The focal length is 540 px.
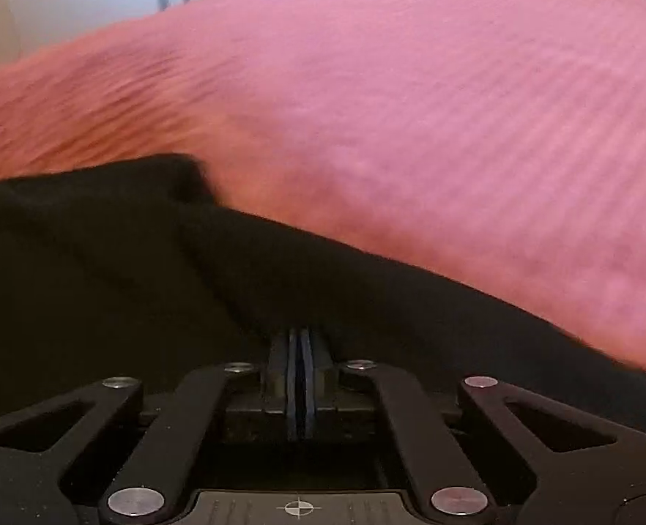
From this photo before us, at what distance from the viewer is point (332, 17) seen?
446 mm

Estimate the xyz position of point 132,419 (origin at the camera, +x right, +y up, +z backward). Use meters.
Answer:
(-0.030, -0.025, -0.082)

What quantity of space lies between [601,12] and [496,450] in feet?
1.482

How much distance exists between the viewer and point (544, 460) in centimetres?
6.7

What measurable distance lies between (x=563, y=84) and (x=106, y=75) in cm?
35.4

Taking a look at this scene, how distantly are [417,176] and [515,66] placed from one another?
0.462 ft

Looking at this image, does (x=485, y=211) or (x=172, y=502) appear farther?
(x=485, y=211)

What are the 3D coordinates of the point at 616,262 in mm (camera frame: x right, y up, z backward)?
(114, -2, -195)

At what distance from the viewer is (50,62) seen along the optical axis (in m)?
0.465

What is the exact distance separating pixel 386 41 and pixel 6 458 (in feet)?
1.279

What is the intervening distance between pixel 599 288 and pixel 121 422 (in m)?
0.171

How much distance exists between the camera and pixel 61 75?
1.433 feet

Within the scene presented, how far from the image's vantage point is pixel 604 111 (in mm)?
279

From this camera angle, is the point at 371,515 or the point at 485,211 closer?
the point at 371,515

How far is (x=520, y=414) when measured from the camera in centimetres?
8.5

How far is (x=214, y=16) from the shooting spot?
49.4 cm

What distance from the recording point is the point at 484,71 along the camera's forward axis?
33.3 cm

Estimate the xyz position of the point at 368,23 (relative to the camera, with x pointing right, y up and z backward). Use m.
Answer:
(0.038, 0.193, -0.422)

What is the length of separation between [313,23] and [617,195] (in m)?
0.311

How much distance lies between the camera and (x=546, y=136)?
0.877ft
